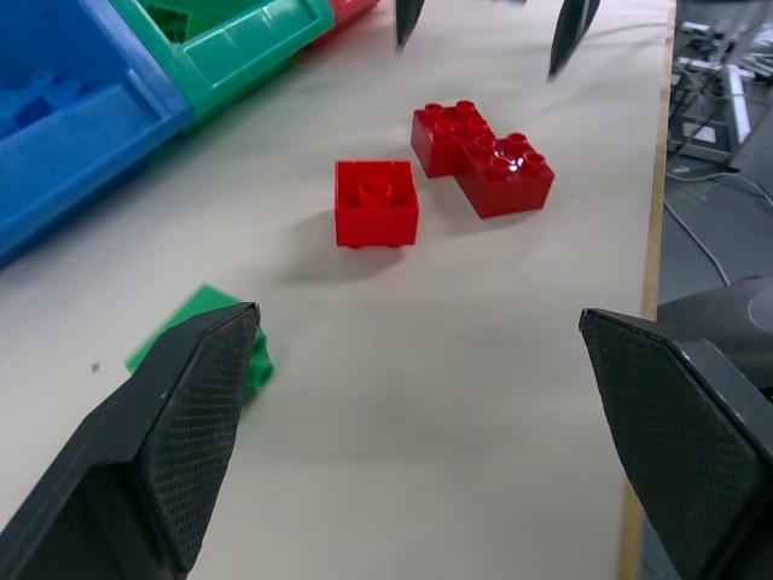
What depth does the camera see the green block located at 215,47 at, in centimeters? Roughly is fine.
around 22 cm

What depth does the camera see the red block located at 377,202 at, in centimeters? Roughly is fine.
around 19 cm

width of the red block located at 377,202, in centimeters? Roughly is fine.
around 3 cm

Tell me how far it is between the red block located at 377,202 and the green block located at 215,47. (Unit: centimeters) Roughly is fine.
around 11 cm

